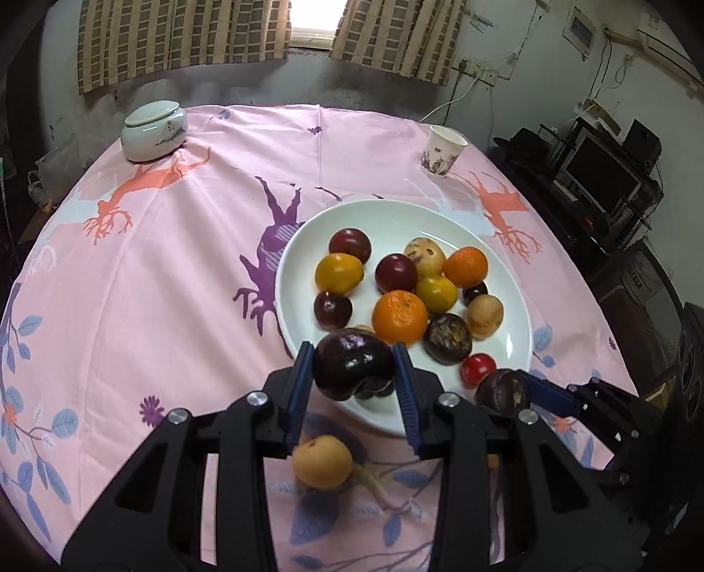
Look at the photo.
**camera to the white plate at column 396, row 215 distance pls**
Relative to the camera, the white plate at column 396, row 215 sits at a depth of 309 mm.

**If I'm looking through this camera, how far away is the matte tan fruit at column 322, row 462?**
The camera sees the matte tan fruit at column 322, row 462 at a depth of 137 mm.

**For the log: distance between the white plate at column 396, row 215 and the tapered paper cup at column 445, row 150?**
distance from the white plate at column 396, row 215 to the tapered paper cup at column 445, row 150 is roughly 195 mm

**Judging by depth only, is the pink printed tablecloth at column 176, row 264 nearer to the viewer than the tapered paper cup at column 445, row 150?**
yes

